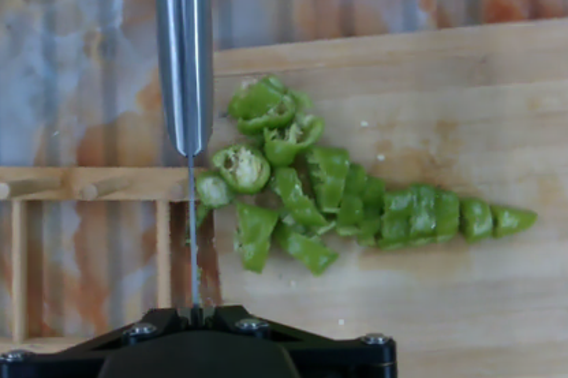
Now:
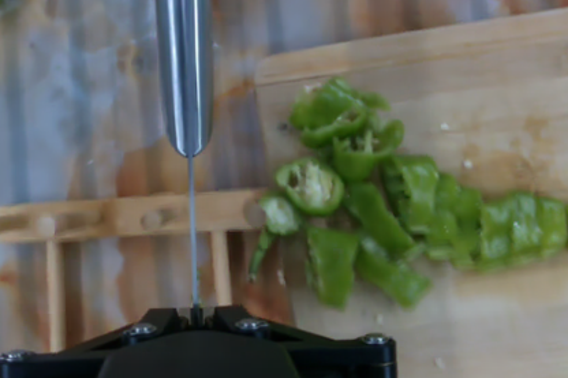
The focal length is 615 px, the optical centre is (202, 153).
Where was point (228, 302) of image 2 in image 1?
[168, 262]
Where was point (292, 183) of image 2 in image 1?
[227, 165]
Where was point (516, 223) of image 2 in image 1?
[415, 211]
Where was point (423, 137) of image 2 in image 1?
[344, 131]
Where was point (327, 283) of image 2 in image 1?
[250, 251]
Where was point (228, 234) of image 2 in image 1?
[170, 203]
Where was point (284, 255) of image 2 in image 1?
[217, 225]
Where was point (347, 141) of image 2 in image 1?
[275, 131]
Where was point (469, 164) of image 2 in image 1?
[381, 157]
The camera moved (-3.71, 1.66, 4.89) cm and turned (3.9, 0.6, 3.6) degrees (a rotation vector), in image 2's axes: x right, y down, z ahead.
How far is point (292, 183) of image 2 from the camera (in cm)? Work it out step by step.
In image 1: (227, 165)
Lens distortion: small
Without the rotation = (227, 165) rotated by (-3.9, -0.6, -3.6) degrees = (223, 206)
Shift in x = 223 - 292 = -69 px
Pixels from centre = 223 - 202 = 21 px
Depth = (focal length * move right - pixels from centre * move ahead) / shift = (615 * (-3.71) - 21 * 4.89) / (-69) = (-2281.65 - 102.69) / (-69) = -2384.34 / (-69) = 34.6 cm
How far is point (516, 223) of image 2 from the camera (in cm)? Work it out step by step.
In image 1: (415, 211)
Lens distortion: small
Without the rotation = (415, 211) rotated by (-3.9, -0.6, -3.6) degrees = (414, 240)
Shift in x = 414 - 516 = -102 px
Pixels from centre = 414 - 202 = 212 px
Depth = (focal length * move right - pixels from centre * move ahead) / shift = (615 * (-3.71) - 212 * 4.89) / (-102) = (-2281.65 - 1036.68) / (-102) = -3318.33 / (-102) = 32.5 cm
